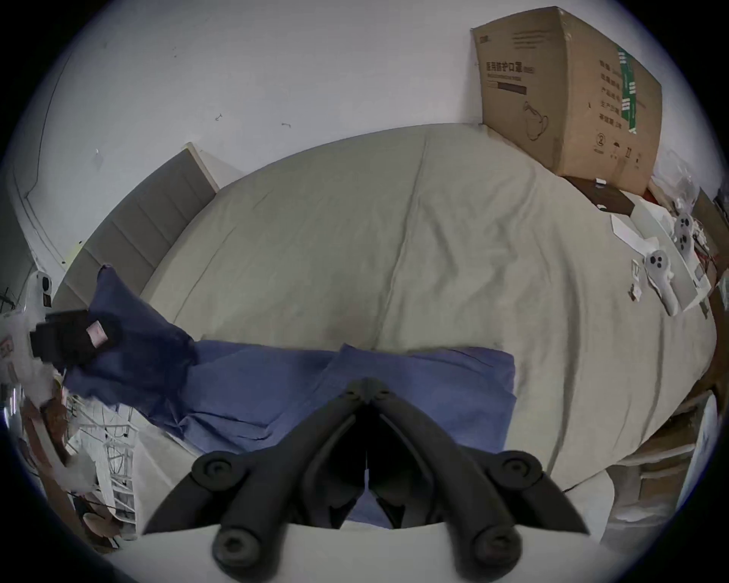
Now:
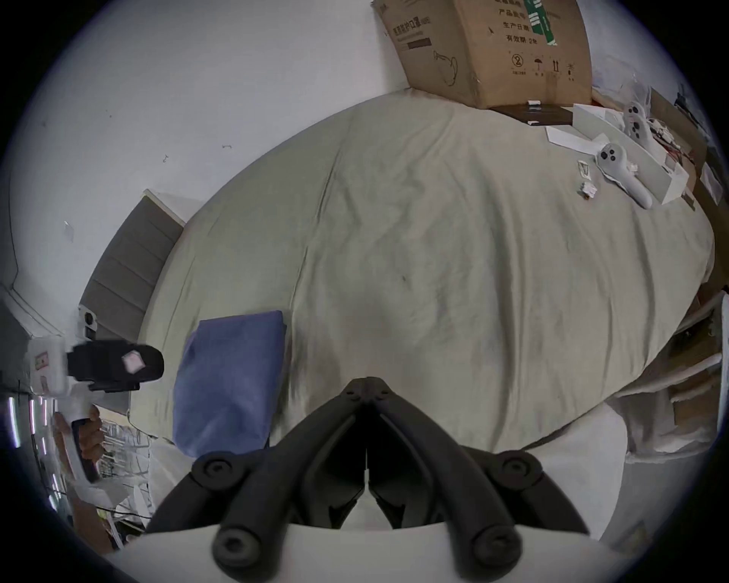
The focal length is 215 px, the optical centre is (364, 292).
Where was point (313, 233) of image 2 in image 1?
[399, 261]
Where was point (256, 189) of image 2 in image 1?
[317, 181]
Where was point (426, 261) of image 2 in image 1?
[516, 331]
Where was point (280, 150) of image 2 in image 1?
[343, 147]
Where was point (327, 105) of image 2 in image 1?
[399, 116]
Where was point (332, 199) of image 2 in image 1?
[418, 227]
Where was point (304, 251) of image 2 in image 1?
[387, 278]
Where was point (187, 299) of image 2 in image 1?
[216, 276]
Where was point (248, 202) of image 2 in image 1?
[306, 192]
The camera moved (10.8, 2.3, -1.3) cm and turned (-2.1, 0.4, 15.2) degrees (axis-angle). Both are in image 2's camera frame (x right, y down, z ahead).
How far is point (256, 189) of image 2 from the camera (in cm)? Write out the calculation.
In image 1: (317, 181)
Lens distortion: too large to triangulate
Depth ≈ 55.7 cm
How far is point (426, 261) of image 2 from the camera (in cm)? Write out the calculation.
In image 1: (516, 331)
Lens distortion: too large to triangulate
Depth ≈ 21.3 cm
